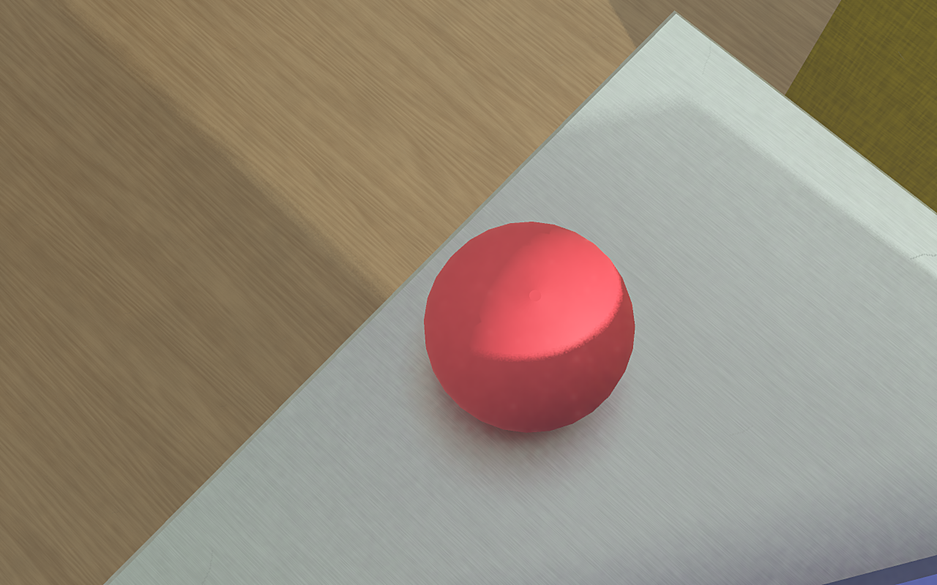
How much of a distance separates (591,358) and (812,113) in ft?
2.592

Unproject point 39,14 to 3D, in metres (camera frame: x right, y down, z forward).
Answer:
(-0.538, -0.350, 1.371)

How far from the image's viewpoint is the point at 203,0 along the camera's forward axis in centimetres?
137.7

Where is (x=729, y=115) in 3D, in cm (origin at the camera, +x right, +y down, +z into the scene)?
(10.1, -6.9, 42.5)

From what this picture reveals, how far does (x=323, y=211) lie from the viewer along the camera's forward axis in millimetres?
1292

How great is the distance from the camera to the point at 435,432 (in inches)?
15.23

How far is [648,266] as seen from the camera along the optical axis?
1.332 feet

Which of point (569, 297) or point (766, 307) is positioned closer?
point (569, 297)

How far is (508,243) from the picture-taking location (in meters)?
0.342

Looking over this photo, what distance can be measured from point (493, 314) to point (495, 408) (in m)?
0.032

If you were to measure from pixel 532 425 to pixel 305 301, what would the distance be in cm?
93.6

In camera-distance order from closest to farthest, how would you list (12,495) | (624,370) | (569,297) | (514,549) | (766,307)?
(569,297) < (624,370) < (514,549) < (766,307) < (12,495)

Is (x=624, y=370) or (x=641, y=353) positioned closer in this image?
(x=624, y=370)

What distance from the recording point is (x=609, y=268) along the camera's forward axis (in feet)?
1.140

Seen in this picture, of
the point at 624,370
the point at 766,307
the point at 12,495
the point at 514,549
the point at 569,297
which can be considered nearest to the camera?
the point at 569,297

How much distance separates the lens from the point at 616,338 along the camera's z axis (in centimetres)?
34.0

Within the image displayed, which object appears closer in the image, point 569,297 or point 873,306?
point 569,297

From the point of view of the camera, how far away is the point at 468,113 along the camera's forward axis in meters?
1.331

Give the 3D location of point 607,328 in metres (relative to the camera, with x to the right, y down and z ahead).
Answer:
(0.043, 0.011, 0.336)

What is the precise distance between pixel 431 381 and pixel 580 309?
82mm

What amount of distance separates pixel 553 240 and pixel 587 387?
0.154ft

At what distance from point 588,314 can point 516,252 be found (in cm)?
2.9

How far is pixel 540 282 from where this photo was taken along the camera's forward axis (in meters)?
0.331
